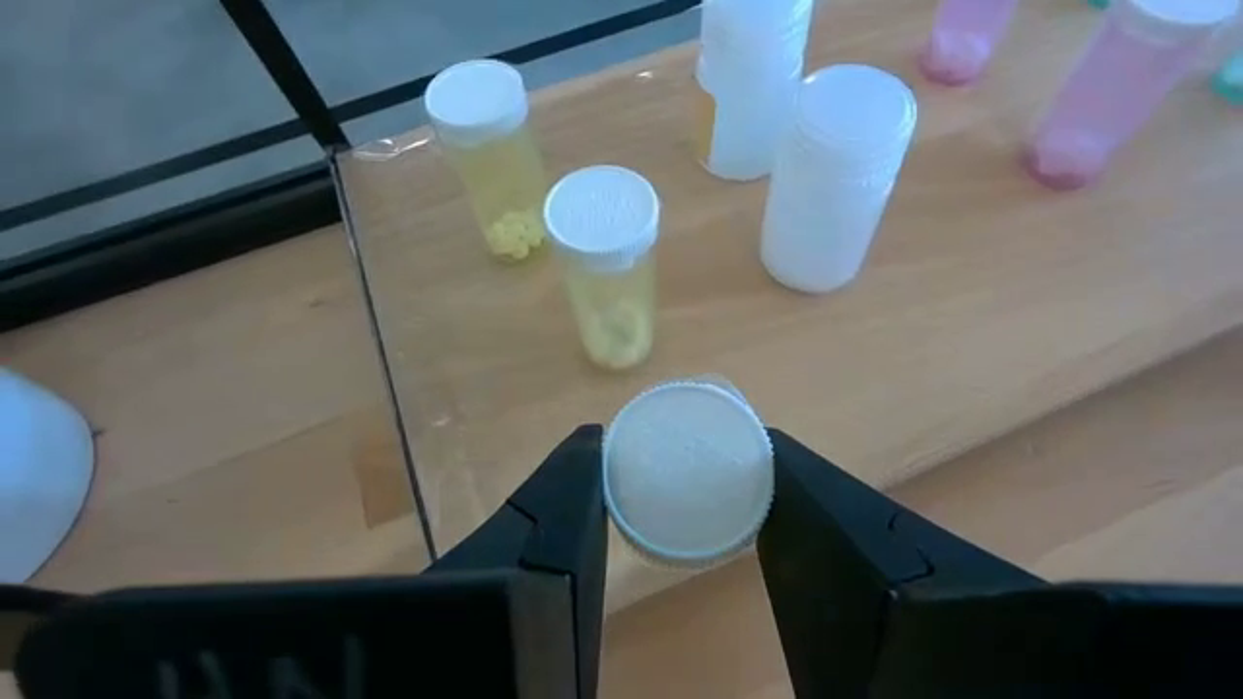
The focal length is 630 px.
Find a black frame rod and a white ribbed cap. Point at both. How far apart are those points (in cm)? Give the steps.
Black frame rod: pixel (383, 350), depth ~ 20.3 cm
White ribbed cap: pixel (684, 466), depth ~ 9.5 cm
Offset across the image ~ 8.9 cm
Depth offset = 20.3 - 9.5 = 10.8 cm
Total distance = sqrt(offset across the image**2 + depth offset**2) = sqrt(8.9**2 + 10.8**2) = 14.0 cm
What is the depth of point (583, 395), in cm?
19.0
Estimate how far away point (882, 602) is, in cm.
6.3
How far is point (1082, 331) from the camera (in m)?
0.191
